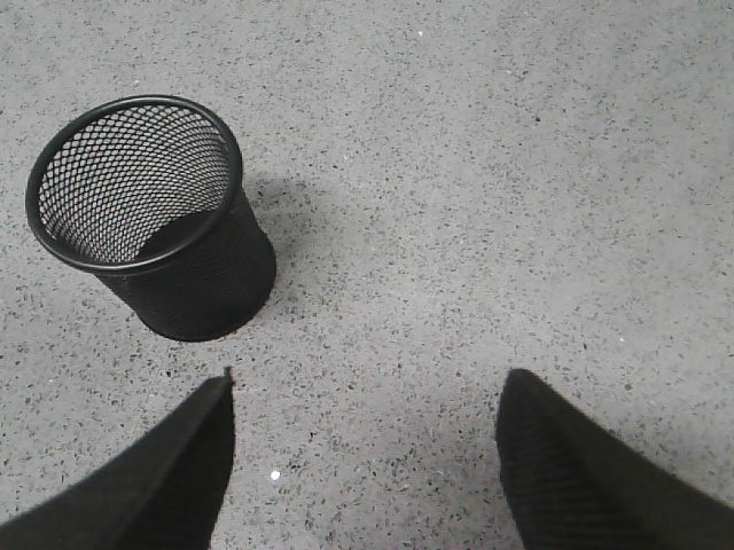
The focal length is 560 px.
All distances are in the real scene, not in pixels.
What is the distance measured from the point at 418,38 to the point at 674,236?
0.702 ft

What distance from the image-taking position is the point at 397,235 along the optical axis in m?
0.328

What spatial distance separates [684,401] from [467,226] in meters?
0.141

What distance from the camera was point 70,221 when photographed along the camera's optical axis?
10.15 inches

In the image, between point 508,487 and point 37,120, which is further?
point 37,120

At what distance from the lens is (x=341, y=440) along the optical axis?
0.278 meters

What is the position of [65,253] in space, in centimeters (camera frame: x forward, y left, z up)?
(22.2, 12.0, 0.4)

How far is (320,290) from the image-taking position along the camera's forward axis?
31.4 centimetres

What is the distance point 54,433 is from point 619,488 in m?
0.293

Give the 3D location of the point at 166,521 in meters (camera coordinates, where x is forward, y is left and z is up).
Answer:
(0.077, 0.028, -0.035)

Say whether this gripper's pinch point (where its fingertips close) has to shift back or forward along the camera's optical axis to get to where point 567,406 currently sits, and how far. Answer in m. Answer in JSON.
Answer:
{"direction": "back", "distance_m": 0.021}

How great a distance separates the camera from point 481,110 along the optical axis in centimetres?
36.5

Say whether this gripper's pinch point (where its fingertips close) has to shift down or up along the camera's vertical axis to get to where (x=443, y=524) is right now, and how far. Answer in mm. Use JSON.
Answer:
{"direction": "down", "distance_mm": 88}

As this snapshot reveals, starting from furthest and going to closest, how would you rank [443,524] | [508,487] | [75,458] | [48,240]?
[75,458]
[443,524]
[48,240]
[508,487]

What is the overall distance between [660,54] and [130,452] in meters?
0.408

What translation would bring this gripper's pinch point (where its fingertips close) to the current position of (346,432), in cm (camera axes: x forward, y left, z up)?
(16.2, 1.3, -5.2)

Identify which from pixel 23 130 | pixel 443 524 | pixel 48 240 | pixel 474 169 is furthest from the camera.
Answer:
pixel 23 130

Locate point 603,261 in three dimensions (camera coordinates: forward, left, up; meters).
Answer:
(0.312, -0.129, 0.001)

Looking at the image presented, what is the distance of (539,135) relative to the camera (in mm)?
354

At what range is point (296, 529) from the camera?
0.261m

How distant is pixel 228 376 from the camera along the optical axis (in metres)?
0.295

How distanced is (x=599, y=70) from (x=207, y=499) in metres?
0.372

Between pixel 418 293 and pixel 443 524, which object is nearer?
pixel 443 524

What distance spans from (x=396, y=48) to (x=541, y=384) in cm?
33.7

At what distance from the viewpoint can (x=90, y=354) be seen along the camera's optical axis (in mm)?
304

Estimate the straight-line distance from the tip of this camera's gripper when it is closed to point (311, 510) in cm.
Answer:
17.2
